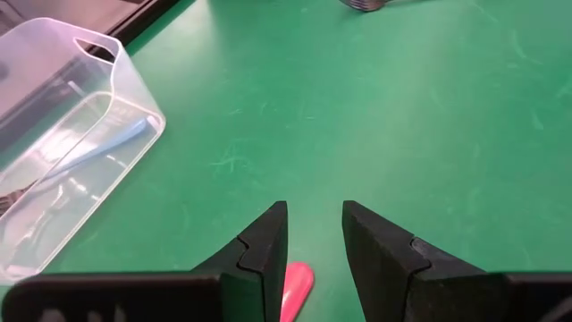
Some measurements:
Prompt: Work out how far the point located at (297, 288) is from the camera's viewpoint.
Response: 178 mm

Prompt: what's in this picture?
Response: a black two-fingered gripper over a green tabletop with a clear bin and a few partly visible utensil-like items.

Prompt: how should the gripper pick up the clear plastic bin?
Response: pinch it by the rim

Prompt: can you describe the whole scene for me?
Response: a clear plastic bin sits at the left on a green surface, with a light blue handled utensil inside it. a red or pink rounded object pokes out near the black gripper fingers at the bottom, and part of a metal utensil shows at the top edge. most of the surface in between is empty.

